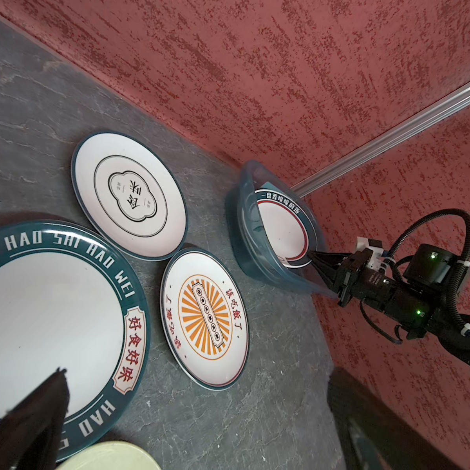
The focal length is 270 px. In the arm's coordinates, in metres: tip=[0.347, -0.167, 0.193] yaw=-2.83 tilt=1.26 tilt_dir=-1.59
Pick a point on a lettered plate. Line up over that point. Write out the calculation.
Lettered plate: at (37, 321)
Spot straight below the gripper: (18, 421)
Error right in the picture ≈ -0.013 m (as if seen from straight overhead; perspective puts the point's pixel right of the landing spot)
Error up in the picture ≈ 0.065 m
Picture right, in the arm's axes = (cos(yaw), sin(yaw)) = (cos(-2.83), sin(-2.83)) = (-0.952, -0.307)
Picture up, in the arm's axes = (-sin(yaw), cos(yaw)) = (0.307, -0.952)
Move = error right × picture right + error up × picture up = -0.013 × (-0.952, -0.307) + 0.065 × (0.307, -0.952) = (0.032, -0.058) m
Goal = tip + move = (0.347, -0.167) + (0.032, -0.058) = (0.379, -0.225) m
Length of the move = √(0.032² + (-0.058)²) = 0.066 m
Lined up to begin with (within 0.02 m)? 0.066 ≥ 0.02, so no
